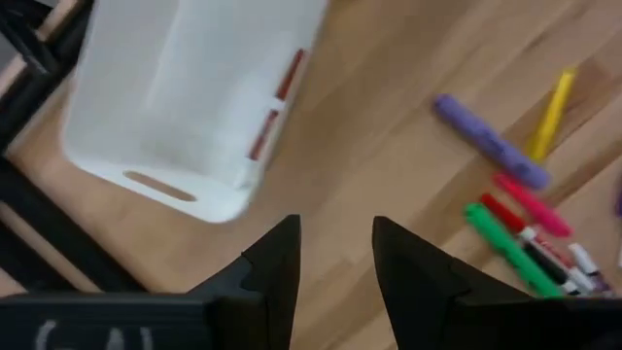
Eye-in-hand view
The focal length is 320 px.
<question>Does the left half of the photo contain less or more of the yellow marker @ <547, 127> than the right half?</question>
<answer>Less.</answer>
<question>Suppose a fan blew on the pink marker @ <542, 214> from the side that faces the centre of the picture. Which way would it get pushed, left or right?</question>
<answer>Right.</answer>
